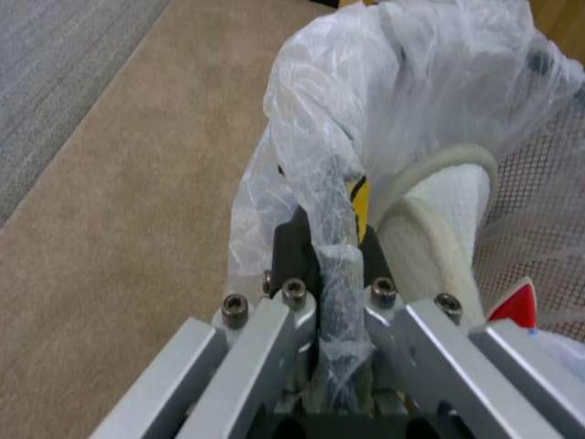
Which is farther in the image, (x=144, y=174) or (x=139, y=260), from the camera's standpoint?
(x=144, y=174)

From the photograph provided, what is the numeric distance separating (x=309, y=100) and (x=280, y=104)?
0.01 m

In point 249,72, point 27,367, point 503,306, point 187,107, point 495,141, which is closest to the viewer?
point 495,141

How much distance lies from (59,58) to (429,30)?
87.2 cm

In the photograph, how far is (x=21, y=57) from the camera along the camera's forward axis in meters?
0.68

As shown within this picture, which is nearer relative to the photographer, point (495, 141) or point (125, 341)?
point (495, 141)

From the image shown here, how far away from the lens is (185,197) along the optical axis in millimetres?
546

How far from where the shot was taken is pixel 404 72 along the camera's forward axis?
125 mm

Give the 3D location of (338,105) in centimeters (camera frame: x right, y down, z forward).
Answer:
(1.7, -3.1, 10.4)

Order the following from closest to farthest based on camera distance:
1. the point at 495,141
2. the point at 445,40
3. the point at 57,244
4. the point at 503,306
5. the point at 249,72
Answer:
1. the point at 445,40
2. the point at 495,141
3. the point at 503,306
4. the point at 57,244
5. the point at 249,72

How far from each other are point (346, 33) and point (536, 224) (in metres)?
0.16

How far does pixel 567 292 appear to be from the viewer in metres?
0.18

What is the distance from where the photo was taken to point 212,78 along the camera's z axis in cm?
76.1

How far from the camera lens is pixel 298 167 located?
109mm

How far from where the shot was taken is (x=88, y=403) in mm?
356

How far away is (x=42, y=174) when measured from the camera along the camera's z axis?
520mm

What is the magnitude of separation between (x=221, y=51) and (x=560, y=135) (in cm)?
82.6

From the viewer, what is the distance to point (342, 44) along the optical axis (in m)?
0.11

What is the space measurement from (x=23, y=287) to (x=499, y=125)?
1.844 ft

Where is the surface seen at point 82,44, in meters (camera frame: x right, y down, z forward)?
(-0.529, -0.337, 0.747)

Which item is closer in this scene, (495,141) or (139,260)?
(495,141)

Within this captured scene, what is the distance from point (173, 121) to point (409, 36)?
62.2 cm

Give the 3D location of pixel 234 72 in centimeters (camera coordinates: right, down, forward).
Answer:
(-15.0, -29.8, 79.2)
